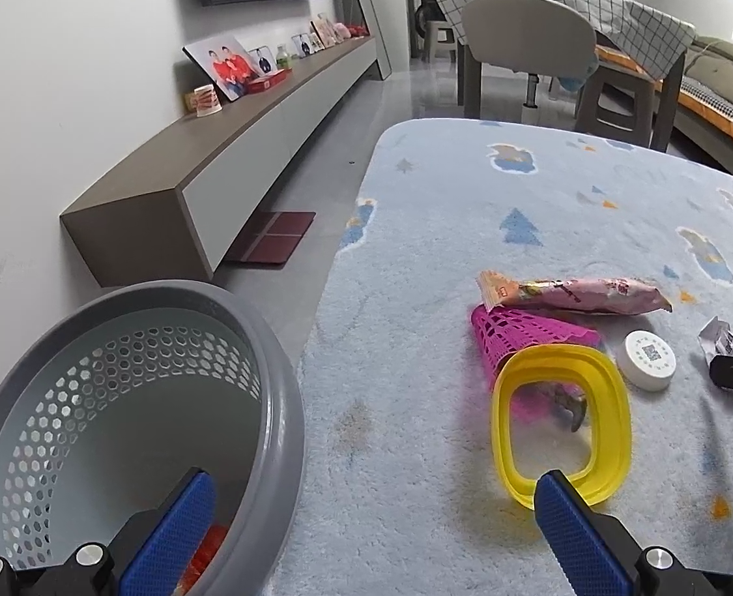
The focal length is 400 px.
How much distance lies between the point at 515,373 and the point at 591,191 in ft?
1.00

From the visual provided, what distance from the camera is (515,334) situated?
0.17m

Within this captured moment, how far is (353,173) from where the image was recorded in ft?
4.68

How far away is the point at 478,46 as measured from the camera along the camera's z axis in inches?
37.35

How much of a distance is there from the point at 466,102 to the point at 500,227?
3.666ft

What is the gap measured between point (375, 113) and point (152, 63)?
142.4cm

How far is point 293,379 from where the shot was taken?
0.652 feet

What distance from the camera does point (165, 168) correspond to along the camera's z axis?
674mm

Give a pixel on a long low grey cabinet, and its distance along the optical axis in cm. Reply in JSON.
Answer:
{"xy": [219, 178], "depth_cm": 72.7}

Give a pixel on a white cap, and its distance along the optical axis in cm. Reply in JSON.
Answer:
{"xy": [647, 359], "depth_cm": 18.9}

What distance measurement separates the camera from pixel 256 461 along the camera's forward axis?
155 millimetres

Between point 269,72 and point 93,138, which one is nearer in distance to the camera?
point 93,138

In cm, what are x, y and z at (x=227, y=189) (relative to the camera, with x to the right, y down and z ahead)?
(-28.1, -22.8, 76.3)

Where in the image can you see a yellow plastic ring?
(561,423)

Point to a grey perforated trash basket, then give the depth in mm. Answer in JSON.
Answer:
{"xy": [50, 394], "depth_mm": 248}

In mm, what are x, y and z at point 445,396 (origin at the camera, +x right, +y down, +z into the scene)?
(41, 50, 199)

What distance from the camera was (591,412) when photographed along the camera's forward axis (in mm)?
166

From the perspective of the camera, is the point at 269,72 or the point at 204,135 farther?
the point at 269,72

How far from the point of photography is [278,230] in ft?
3.76

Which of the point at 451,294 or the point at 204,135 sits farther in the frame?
the point at 204,135

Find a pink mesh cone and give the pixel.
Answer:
(513, 332)

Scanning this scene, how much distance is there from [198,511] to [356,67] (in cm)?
231.1

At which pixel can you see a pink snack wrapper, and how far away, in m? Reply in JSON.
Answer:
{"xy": [578, 296], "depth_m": 0.210}
